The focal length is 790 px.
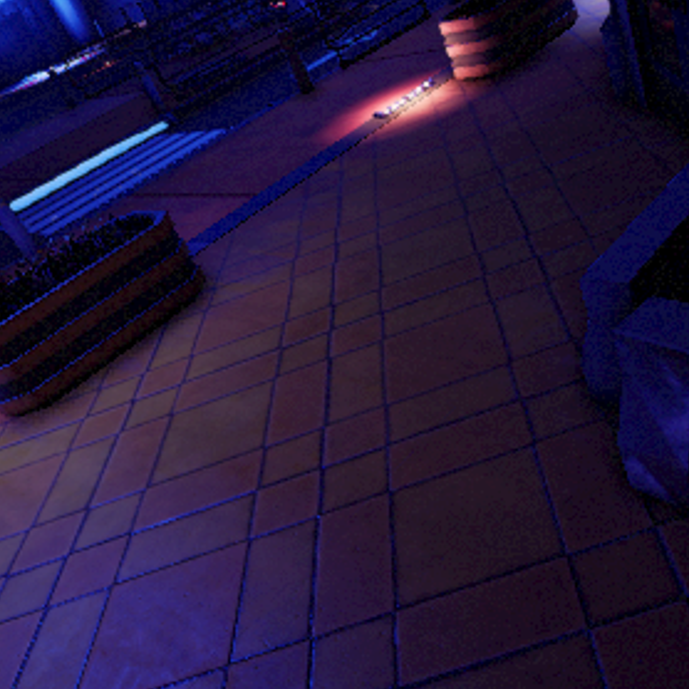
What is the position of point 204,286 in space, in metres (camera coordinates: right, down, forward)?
(-1.36, -0.57, 8.58)

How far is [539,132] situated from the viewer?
27.9 feet

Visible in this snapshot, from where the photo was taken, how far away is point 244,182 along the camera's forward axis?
446 inches

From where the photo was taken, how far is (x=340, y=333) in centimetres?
648

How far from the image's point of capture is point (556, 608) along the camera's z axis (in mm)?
3403

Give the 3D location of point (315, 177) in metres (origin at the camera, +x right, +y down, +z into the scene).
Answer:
(-0.27, -2.06, 10.25)

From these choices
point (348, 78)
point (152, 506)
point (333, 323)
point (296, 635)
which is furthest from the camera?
point (348, 78)

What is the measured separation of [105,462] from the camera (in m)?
6.30

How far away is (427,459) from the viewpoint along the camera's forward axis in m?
4.68

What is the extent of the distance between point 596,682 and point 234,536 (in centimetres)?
248

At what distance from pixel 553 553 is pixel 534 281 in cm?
272

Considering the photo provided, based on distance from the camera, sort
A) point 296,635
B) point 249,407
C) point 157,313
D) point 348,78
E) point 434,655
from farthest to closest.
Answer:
point 348,78 → point 157,313 → point 249,407 → point 296,635 → point 434,655

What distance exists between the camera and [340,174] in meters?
9.94

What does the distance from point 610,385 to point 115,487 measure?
3589 millimetres

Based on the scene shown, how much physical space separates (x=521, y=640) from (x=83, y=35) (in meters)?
44.1

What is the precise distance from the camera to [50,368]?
749 cm

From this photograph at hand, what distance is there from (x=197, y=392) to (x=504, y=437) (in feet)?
9.68

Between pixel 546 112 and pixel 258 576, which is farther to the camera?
pixel 546 112

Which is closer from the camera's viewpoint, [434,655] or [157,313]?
[434,655]

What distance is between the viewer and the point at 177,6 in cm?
4062

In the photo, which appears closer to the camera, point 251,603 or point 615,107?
point 251,603

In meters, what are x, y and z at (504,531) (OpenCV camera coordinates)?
(0.83, 0.96, 3.93)

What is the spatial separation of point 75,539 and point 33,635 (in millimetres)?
788
